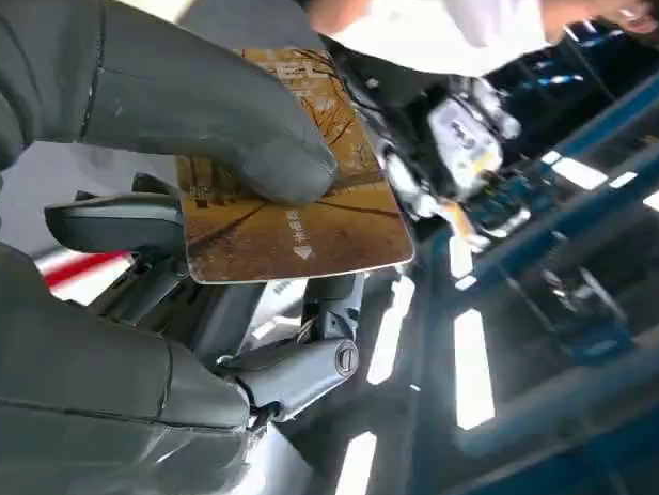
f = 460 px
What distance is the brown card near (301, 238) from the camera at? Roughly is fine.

0.1 m

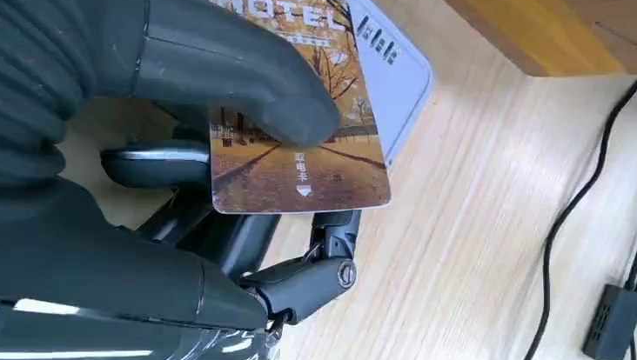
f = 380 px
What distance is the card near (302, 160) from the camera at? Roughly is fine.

0.1 m

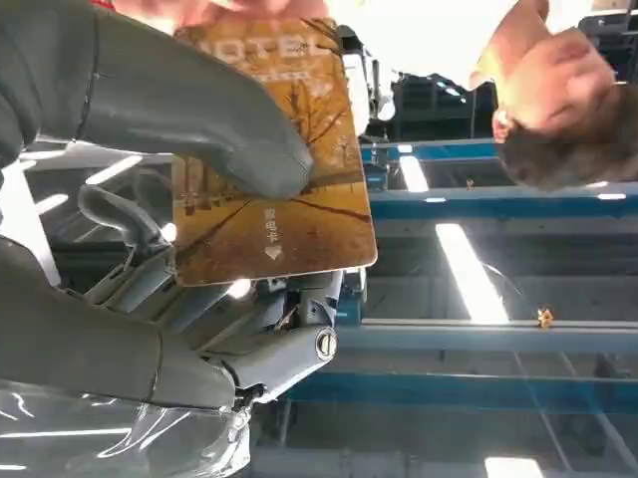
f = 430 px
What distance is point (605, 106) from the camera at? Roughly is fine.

0.6 m

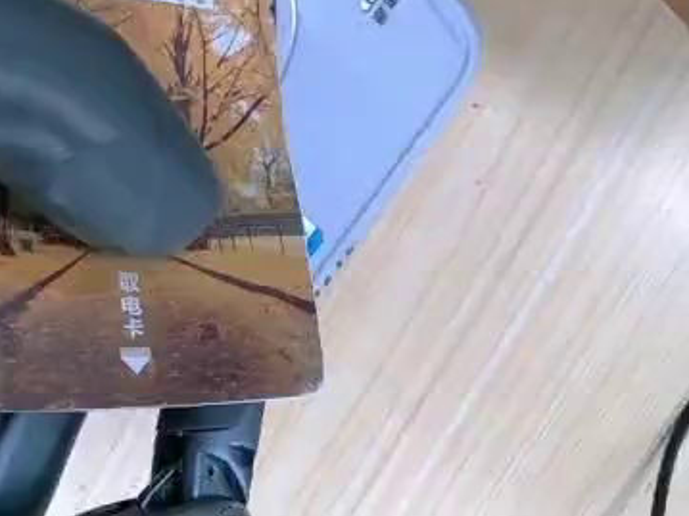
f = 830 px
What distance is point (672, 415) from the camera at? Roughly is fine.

0.3 m

